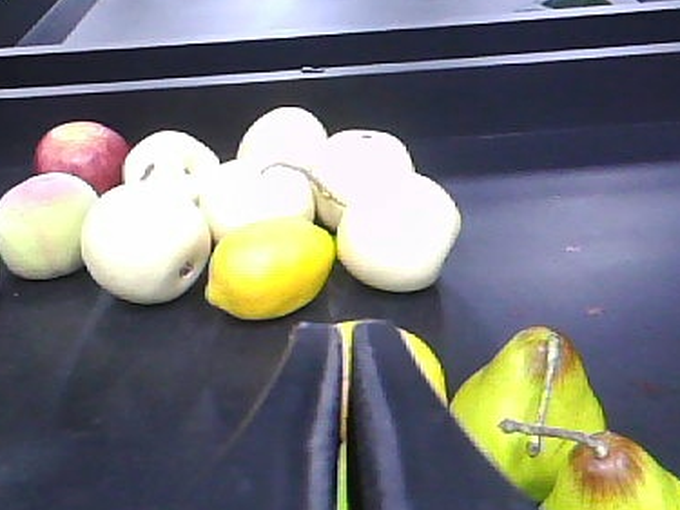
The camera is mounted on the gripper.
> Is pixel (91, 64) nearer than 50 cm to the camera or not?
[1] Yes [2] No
[2] No
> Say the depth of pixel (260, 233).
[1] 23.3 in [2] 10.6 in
[1] 23.3 in
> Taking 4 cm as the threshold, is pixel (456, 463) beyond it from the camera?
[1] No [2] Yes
[2] Yes
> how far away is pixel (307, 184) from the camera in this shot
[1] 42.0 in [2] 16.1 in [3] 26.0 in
[3] 26.0 in
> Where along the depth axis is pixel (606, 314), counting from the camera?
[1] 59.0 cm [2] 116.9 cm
[1] 59.0 cm
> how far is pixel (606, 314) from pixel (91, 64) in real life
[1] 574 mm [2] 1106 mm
[1] 574 mm
